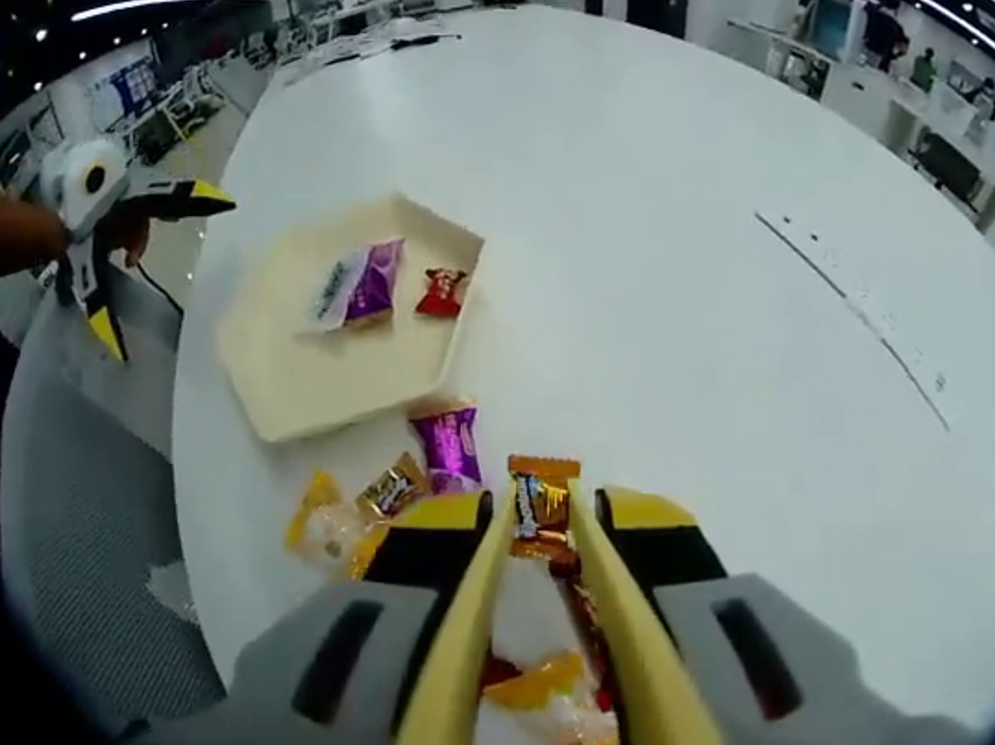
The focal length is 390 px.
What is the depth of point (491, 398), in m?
0.232
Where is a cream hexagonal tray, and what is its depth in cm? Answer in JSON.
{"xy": [304, 385], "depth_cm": 22.9}
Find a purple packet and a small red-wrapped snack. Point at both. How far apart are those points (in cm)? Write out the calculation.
Purple packet: pixel (444, 422), depth ≈ 20.5 cm
Small red-wrapped snack: pixel (439, 302), depth ≈ 25.7 cm
Gap in the image plane ≈ 7.1 cm
Depth gap = 25.7 - 20.5 = 5.2 cm
Total distance = sqrt(gap in the image plane^2 + depth gap^2) = sqrt(7.1^2 + 5.2^2) = 8.8 cm
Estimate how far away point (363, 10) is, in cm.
339.6
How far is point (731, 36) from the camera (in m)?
1.883
